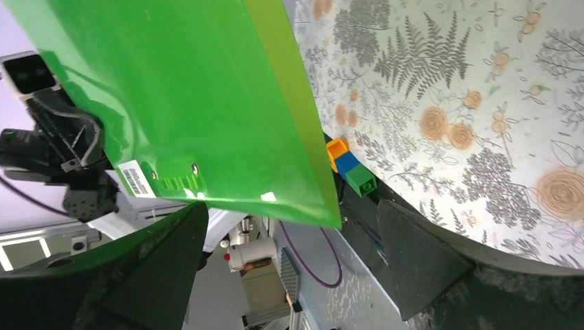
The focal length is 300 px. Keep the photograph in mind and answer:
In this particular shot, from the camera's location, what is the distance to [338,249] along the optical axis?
613mm

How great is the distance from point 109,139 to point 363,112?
0.355 m

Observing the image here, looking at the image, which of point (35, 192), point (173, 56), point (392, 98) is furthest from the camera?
point (35, 192)

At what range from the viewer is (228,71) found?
141 millimetres

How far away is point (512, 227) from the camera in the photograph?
0.278 m

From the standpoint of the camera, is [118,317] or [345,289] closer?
[118,317]

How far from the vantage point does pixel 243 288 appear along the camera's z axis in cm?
266.2

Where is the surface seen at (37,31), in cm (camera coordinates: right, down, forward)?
(-24.9, -13.1, 29.3)

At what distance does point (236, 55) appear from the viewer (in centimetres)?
13.3

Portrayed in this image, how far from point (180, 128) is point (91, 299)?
0.149 meters

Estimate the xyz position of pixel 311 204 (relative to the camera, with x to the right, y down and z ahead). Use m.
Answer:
(0.010, 0.019, 0.149)

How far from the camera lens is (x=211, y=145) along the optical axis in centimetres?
18.4

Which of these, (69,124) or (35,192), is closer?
(69,124)

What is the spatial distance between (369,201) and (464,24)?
11.11 inches

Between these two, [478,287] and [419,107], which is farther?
[419,107]

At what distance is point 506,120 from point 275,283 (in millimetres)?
2689

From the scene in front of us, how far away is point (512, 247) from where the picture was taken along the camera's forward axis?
280 millimetres

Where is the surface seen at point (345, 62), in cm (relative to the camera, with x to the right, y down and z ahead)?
(9.2, -17.5, 51.5)

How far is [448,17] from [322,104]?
316 mm

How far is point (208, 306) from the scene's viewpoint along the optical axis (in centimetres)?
247.9

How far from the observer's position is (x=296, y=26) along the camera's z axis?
690 millimetres

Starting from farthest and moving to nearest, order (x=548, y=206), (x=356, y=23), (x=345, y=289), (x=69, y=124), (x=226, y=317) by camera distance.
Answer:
(x=226, y=317)
(x=345, y=289)
(x=356, y=23)
(x=69, y=124)
(x=548, y=206)

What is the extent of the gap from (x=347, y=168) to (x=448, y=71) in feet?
0.755
